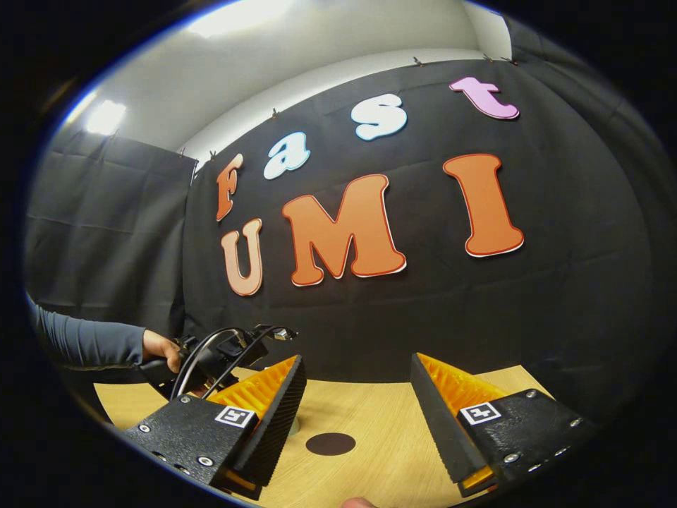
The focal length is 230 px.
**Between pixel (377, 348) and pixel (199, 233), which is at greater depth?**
pixel (199, 233)

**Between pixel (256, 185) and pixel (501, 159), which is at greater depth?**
pixel (256, 185)

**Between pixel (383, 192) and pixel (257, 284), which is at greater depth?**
pixel (257, 284)

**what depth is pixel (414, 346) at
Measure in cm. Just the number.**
52.3

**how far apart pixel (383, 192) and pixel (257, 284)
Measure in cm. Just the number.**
57.0

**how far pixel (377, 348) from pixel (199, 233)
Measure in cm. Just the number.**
105.6

